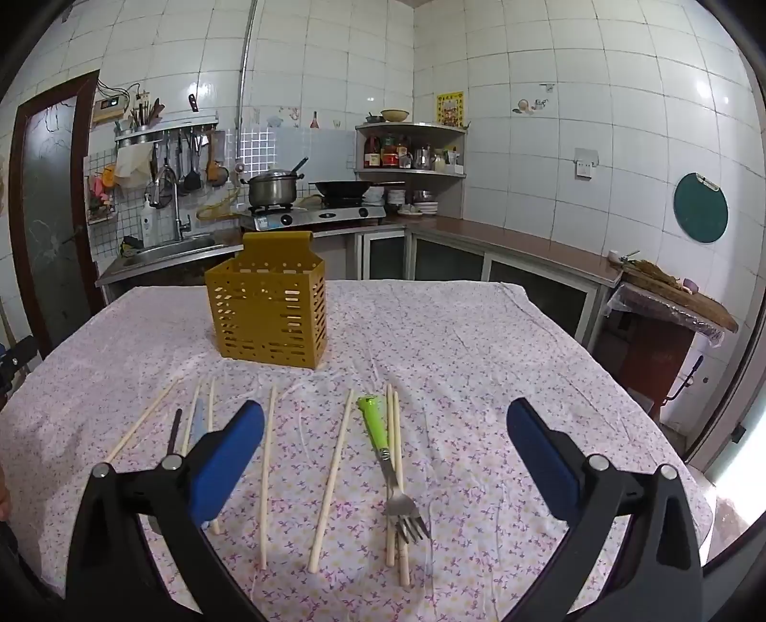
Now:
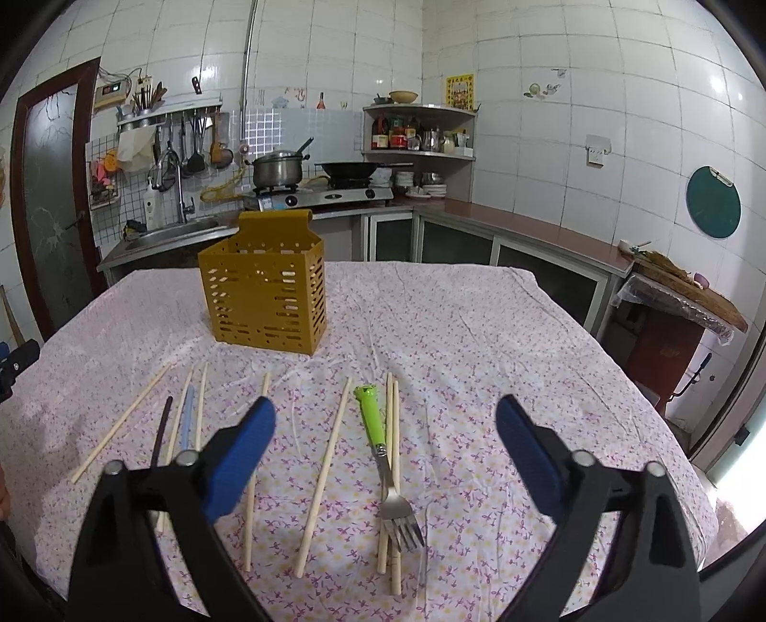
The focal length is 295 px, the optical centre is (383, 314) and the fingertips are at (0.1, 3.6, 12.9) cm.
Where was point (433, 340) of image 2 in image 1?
[429, 353]
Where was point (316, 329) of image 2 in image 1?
[318, 345]
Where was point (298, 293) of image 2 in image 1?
[302, 310]
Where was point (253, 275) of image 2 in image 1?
[258, 293]
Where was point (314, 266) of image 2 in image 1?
[316, 285]
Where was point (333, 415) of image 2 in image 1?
[338, 423]
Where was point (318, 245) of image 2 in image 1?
[319, 265]
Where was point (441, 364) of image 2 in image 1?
[437, 375]
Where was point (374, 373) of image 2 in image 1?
[375, 385]
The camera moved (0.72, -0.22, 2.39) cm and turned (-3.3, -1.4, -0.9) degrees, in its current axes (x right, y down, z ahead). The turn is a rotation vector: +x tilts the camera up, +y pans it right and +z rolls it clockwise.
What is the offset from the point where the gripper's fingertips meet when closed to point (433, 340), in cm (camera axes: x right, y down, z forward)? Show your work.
Same point in image 1: (429, 353)
Lens distortion: small
Corrected for the turn = (429, 353) rotated by (3.3, 1.4, 0.9) degrees = (436, 337)
Disparity in x = 436 - 433 = 3 px, too small to triangulate
Depth ≈ 39.1 cm
Right of the camera = (x - centre x) * depth / focal length = (433 - 383) * 39.1 / 295 = 6.6 cm
Down from the camera = (y - centre y) * depth / focal length = (340 - 314) * 39.1 / 295 = 3.4 cm
Offset = (right, down, depth) - fingertips = (6.6, 3.4, 39.1) - (0.1, 3.6, 12.9) = (6.5, -0.2, 26.2) cm
Between the fingers? no
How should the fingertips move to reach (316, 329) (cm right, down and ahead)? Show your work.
Same point in image 1: (318, 345)
Lens distortion: small
Corrected for the turn = (318, 345) rotated by (3.3, 1.4, 0.9) degrees = (325, 327)
Disparity in x = 325 - 316 = 9 px, too small to triangulate
Depth ≈ 37.4 cm
Right of the camera ≈ -8.7 cm
Down from the camera ≈ 1.9 cm
Offset = (right, down, depth) - fingertips = (-8.7, 1.9, 37.4) - (0.1, 3.6, 12.9) = (-8.8, -1.7, 24.5) cm
Between the fingers? no
